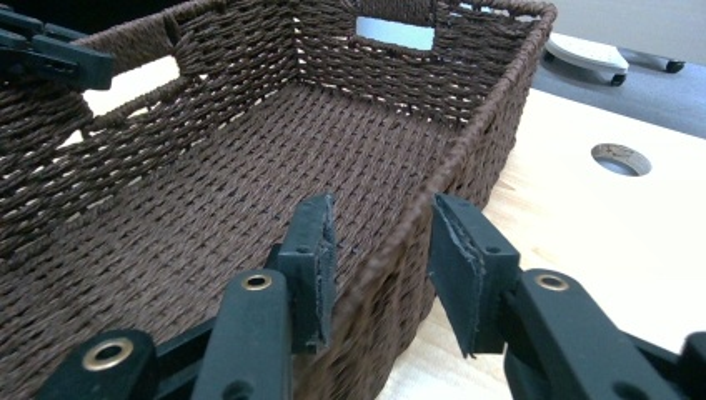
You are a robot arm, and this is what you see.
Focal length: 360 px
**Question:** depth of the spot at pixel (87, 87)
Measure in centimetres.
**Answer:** Depth: 23 centimetres.

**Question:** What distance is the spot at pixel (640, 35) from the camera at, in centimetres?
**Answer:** The camera is 118 centimetres from the spot at pixel (640, 35).

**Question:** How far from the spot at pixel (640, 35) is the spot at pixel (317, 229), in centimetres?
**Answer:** 156 centimetres or so.

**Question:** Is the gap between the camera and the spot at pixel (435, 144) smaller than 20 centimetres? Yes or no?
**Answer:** No

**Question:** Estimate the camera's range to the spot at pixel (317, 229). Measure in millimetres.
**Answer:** Its depth is about 82 millimetres.

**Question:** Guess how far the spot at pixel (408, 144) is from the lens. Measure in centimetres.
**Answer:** Looks like 33 centimetres.

